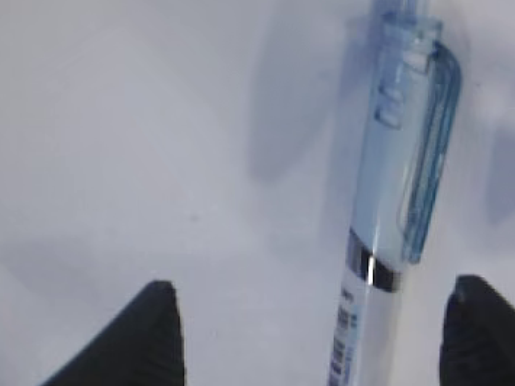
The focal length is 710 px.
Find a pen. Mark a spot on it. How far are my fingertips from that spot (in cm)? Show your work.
Where the fingertips would meet: pixel (306, 298), depth ~ 12.1 cm
Pen: pixel (418, 76), depth ~ 13.0 cm
Forward = object depth - fingertip depth = 13.0 - 12.1 = 0.9 cm
Right of the fingertips ~ 2.0 cm
Down from the fingertips ~ -3.9 cm
Straight-line distance = sqrt(forward**2 + right**2 + down**2) = sqrt(0.9**2 + 2.0**2 + (-3.9)**2) = 4.5 cm
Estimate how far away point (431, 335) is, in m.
0.15
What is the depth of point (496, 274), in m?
0.14
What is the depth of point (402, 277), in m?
0.14
